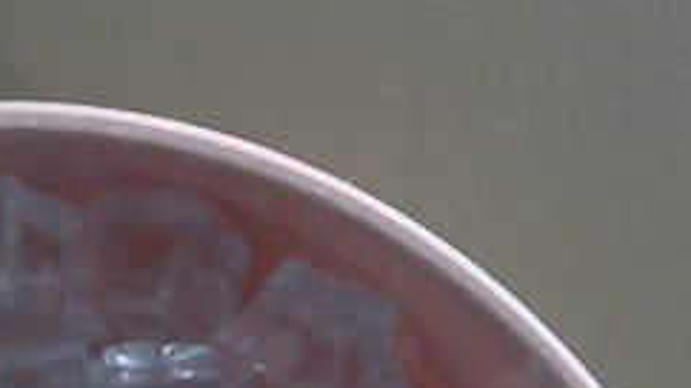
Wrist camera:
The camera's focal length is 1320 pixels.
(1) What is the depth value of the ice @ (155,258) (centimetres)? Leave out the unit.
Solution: 22.1
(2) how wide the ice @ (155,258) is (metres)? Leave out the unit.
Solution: 0.030
